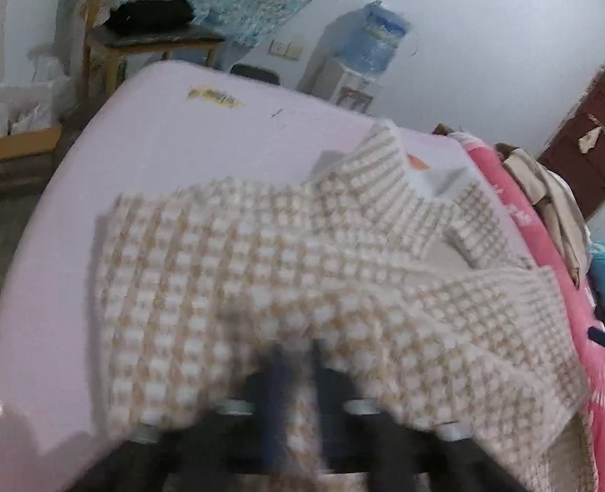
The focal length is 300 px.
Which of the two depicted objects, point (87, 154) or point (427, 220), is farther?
point (427, 220)

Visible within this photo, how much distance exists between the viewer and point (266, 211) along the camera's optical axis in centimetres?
19.7

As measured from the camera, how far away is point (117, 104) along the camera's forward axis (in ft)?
0.807

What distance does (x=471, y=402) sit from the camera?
12.5 cm

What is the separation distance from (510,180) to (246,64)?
4.566 ft

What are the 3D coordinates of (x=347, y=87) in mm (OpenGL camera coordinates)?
(233, 818, -1377)

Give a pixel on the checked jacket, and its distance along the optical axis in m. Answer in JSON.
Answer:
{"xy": [244, 268], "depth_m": 0.154}

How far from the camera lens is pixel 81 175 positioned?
17.3 cm

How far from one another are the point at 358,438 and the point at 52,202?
223mm

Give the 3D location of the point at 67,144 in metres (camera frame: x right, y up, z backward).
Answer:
(-0.822, 0.392, -0.778)

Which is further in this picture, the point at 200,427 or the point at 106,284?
the point at 106,284

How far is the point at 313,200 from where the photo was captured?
0.218 m

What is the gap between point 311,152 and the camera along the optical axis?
30.0 cm

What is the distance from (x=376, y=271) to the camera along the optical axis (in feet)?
0.604

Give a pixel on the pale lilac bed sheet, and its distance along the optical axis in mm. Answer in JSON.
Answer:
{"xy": [175, 148], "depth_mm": 225}

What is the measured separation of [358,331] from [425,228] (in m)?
0.168

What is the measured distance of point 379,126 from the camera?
0.902 feet

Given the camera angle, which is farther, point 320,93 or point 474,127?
point 474,127

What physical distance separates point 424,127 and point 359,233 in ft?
6.131
